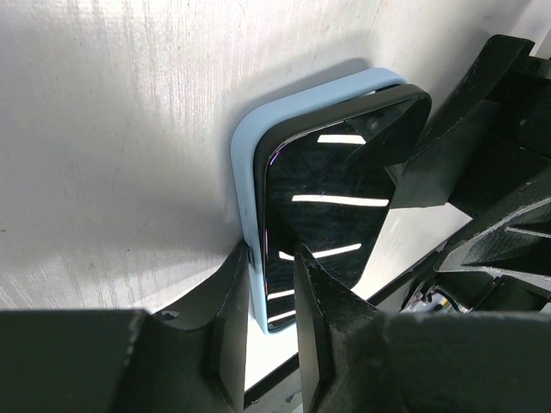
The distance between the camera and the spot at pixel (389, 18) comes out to 12 cm.
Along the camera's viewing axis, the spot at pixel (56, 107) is 7 cm out.
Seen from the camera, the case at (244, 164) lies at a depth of 11 cm.
